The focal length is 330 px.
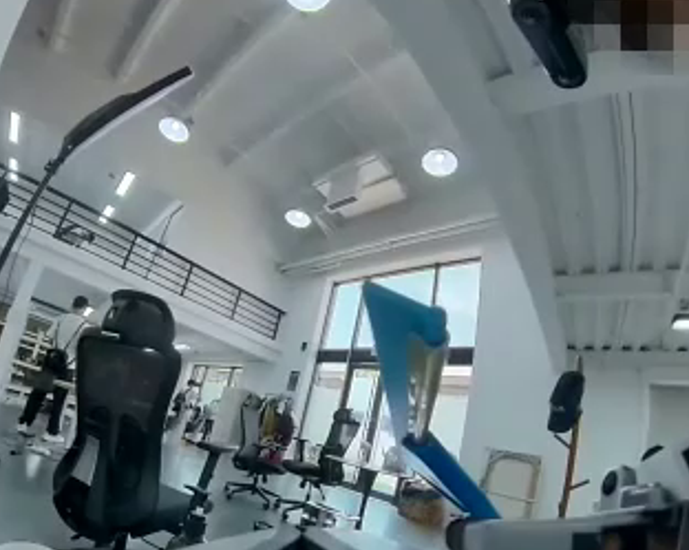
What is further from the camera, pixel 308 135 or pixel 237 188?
pixel 237 188

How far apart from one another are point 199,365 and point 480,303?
657.7cm

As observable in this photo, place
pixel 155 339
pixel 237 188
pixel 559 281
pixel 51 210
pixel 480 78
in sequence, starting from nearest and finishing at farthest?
pixel 155 339 < pixel 480 78 < pixel 559 281 < pixel 51 210 < pixel 237 188

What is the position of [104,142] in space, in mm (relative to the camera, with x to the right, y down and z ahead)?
(-4616, -2915, 5765)

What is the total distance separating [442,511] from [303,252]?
6047mm

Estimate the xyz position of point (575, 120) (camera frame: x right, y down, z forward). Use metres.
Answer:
(1.243, -0.885, 1.673)

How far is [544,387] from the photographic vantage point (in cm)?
418.1

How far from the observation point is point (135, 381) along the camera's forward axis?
2.884ft

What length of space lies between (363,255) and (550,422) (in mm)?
5901

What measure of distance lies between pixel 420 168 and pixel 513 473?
5159 millimetres

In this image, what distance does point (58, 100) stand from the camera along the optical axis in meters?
4.824

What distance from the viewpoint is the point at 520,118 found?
1753 mm

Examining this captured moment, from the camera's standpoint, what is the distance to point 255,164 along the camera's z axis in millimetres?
6907

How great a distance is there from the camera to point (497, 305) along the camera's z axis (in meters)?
5.209

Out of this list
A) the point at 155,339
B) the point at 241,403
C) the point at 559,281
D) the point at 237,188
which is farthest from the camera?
the point at 237,188

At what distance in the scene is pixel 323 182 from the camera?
626.8cm

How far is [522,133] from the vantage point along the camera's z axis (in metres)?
1.847

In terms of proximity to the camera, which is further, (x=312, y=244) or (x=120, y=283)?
(x=312, y=244)

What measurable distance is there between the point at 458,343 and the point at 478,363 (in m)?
0.642

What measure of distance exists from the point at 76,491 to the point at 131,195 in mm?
7371

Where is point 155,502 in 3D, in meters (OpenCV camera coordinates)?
(-0.591, 0.695, 0.780)

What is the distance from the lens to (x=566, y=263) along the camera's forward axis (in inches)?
107.06

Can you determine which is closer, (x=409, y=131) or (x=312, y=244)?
(x=409, y=131)
